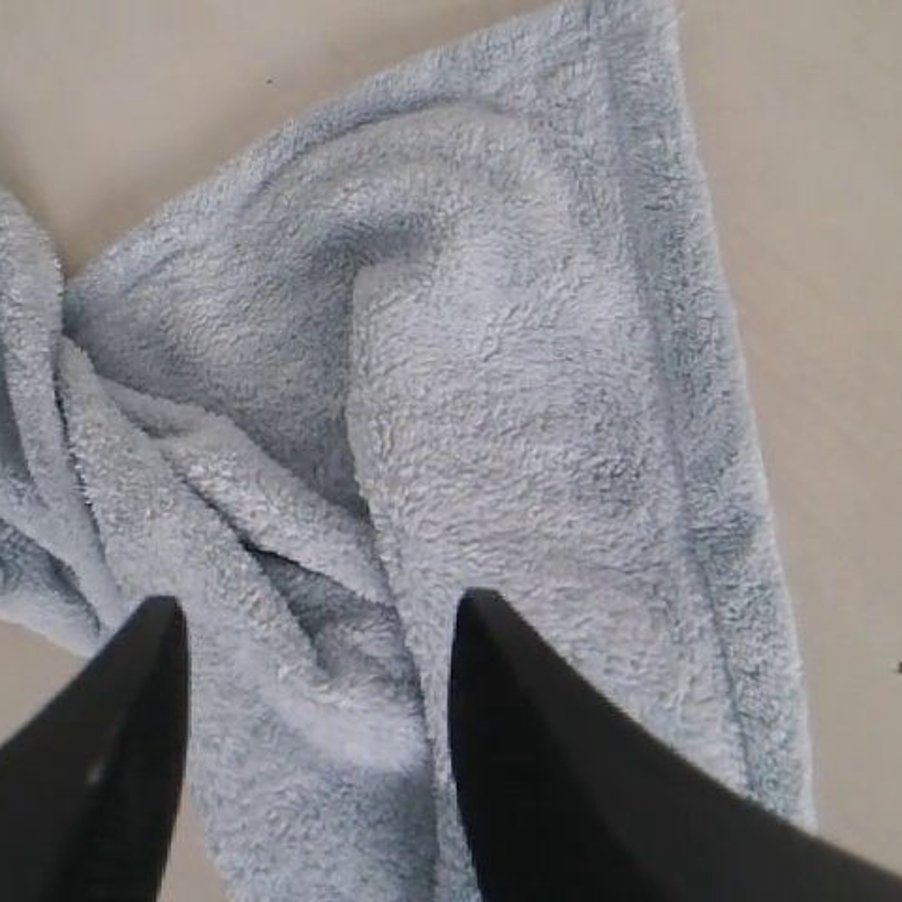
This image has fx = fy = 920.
(1) Compute the distance along the gripper's forward axis from the finger tips to the towel seen at (414, 361). Report lengths in centimetres.
Solution: 13.3
(2) Which way is the towel seen at (414, 361) from the gripper, left or right?
Solution: right
